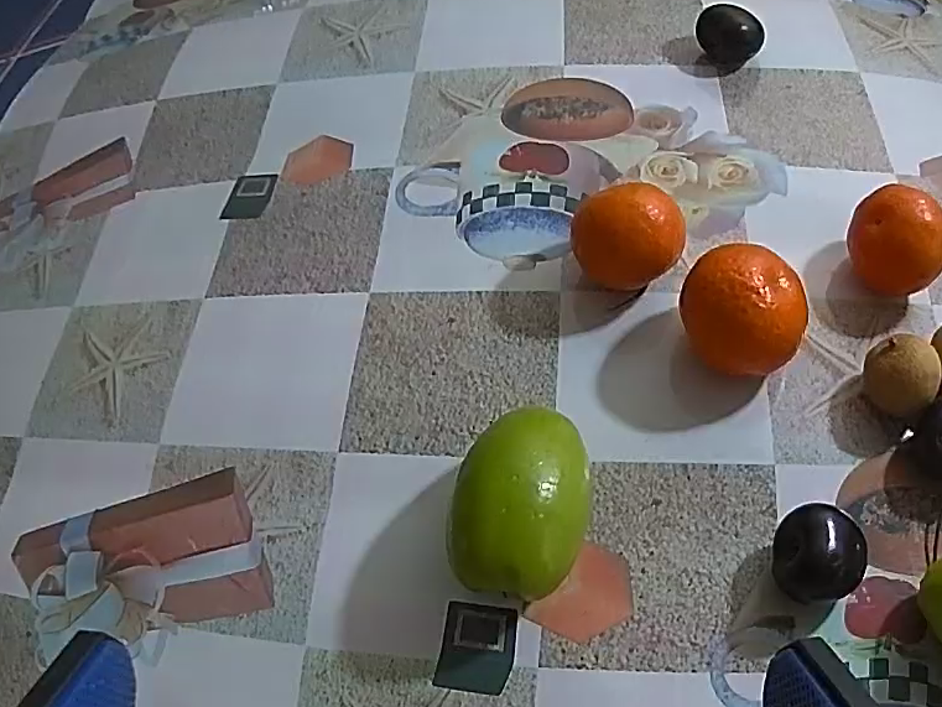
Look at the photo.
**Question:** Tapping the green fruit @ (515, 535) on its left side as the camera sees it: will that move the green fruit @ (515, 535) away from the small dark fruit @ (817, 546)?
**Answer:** No.

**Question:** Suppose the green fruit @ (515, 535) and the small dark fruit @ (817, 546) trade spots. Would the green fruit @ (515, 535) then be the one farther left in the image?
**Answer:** No.

